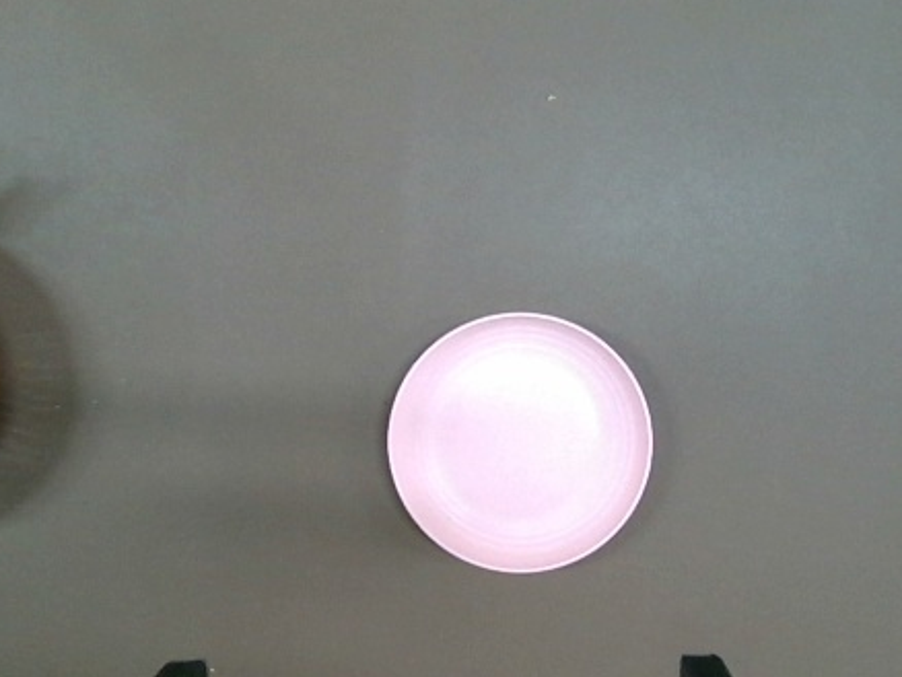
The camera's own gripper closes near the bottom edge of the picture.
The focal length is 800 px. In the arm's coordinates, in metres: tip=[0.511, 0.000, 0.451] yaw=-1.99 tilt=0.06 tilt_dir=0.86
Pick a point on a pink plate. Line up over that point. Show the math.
Pink plate: pixel (517, 441)
Where the gripper would land: (514, 405)
Error right in the image ≈ 0.002 m
Error up in the image ≈ -0.027 m
Image right, in the arm's axes = (cos(yaw), sin(yaw)) = (cos(-1.99), sin(-1.99)) = (-0.407, -0.913)
Image up, in the arm's axes = (-sin(yaw), cos(yaw)) = (0.913, -0.407)
Move = error right * image right + error up * image up = 0.002 * (-0.407, -0.913) + (-0.027) * (0.913, -0.407) = (-0.025, 0.009) m
Target = tip + move = (0.511, 0.000) + (-0.025, 0.009) = (0.486, 0.009) m
Length of the move = sqrt((-0.025)^2 + 0.009^2) = 0.027 m
Lined up before the move (within 0.02 m)? 0.027 >= 0.02, so no
